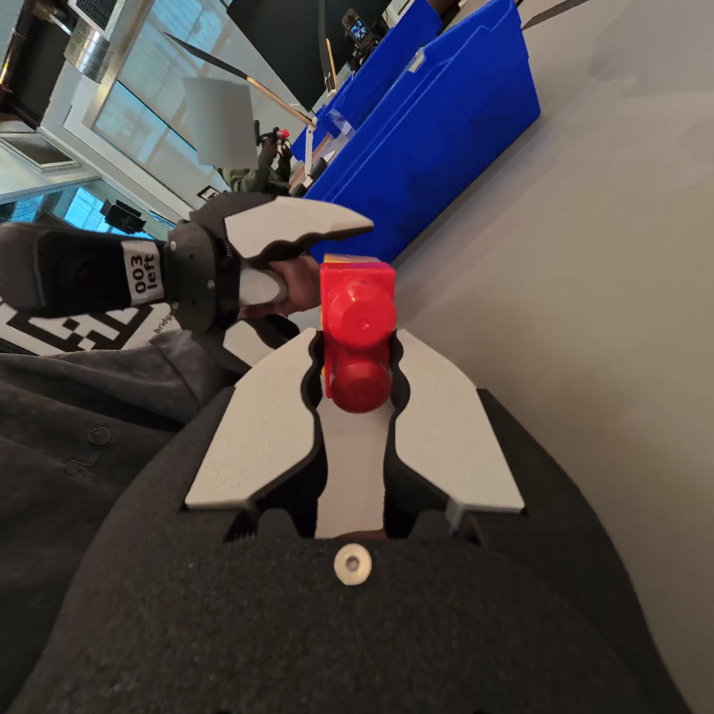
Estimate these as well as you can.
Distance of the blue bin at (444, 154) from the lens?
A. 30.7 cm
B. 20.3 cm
A. 30.7 cm

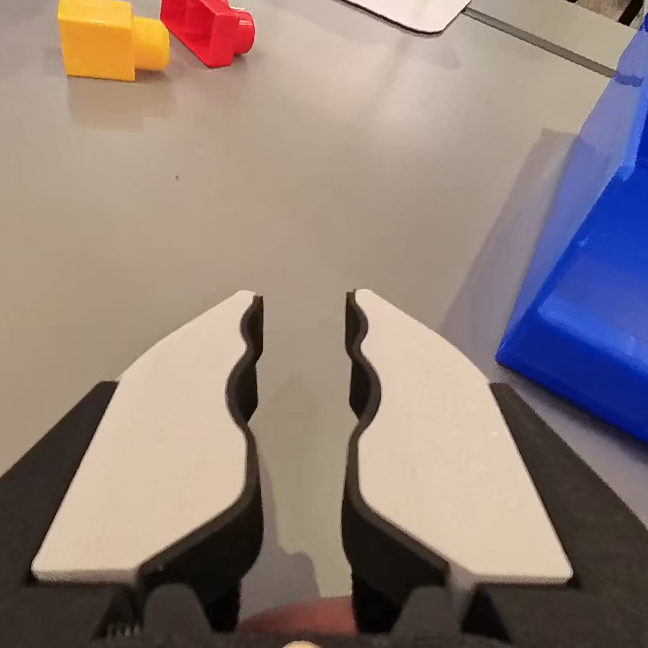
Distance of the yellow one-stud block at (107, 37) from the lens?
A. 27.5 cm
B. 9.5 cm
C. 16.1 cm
A. 27.5 cm

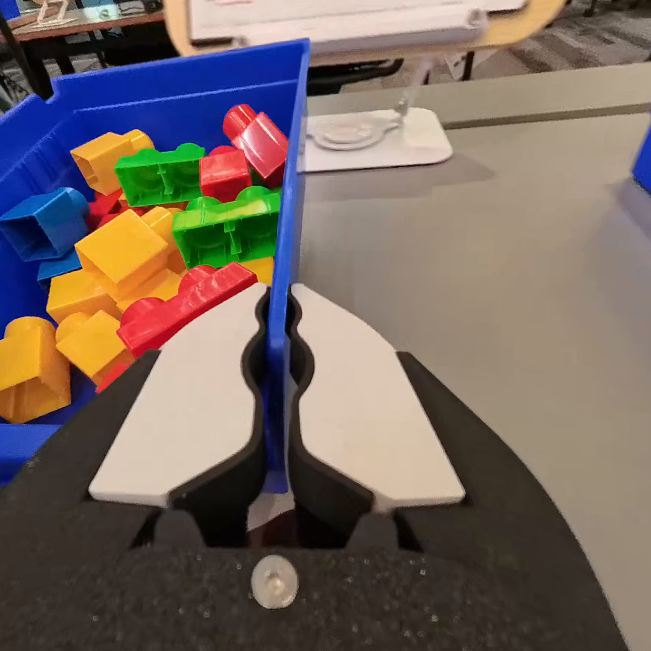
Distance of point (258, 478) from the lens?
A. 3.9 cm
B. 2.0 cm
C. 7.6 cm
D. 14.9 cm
C. 7.6 cm

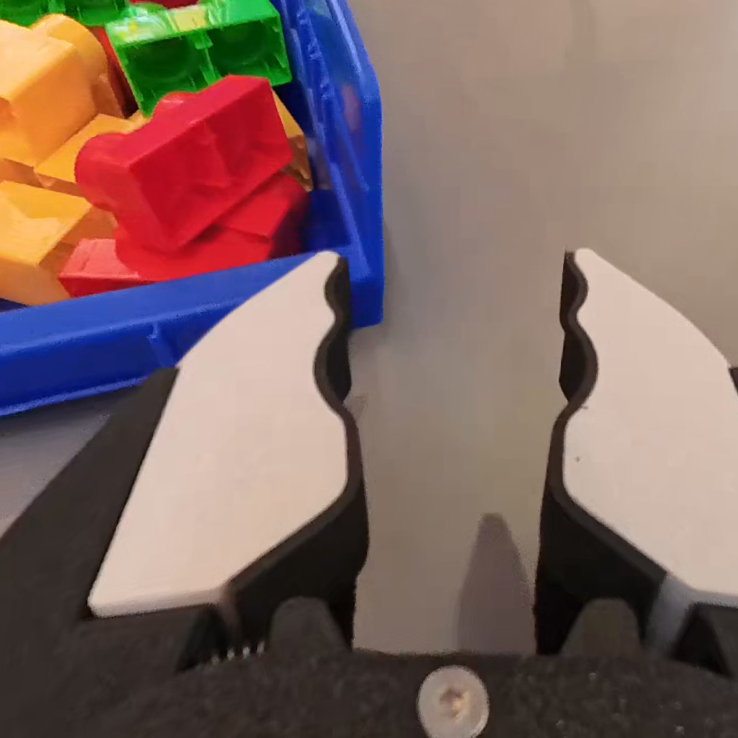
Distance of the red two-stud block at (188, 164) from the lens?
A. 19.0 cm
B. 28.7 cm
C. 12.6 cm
A. 19.0 cm

